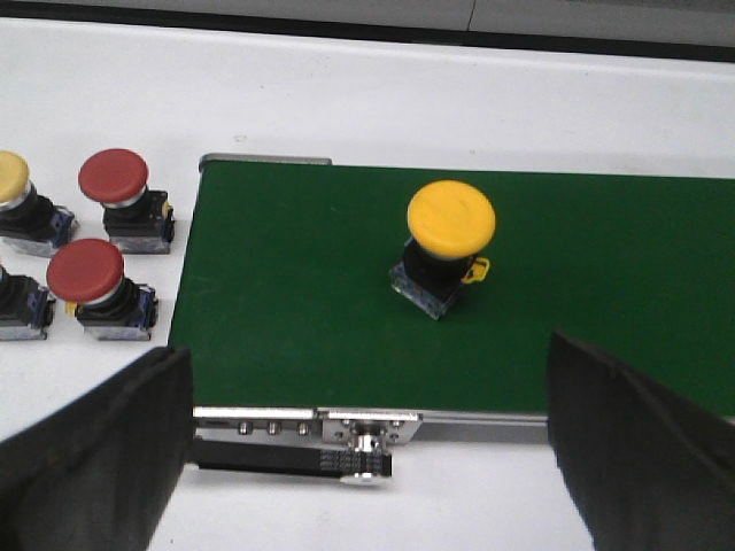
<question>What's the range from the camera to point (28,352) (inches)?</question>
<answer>Approx. 13.7 inches</answer>
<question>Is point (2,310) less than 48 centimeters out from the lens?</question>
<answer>Yep</answer>
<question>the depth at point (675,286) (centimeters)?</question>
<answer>Approx. 31.4 centimeters</answer>
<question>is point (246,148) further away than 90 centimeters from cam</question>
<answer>Nope</answer>
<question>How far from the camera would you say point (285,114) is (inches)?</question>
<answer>Approx. 17.7 inches</answer>
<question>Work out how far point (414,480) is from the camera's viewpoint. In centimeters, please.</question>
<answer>Approx. 32.4 centimeters</answer>
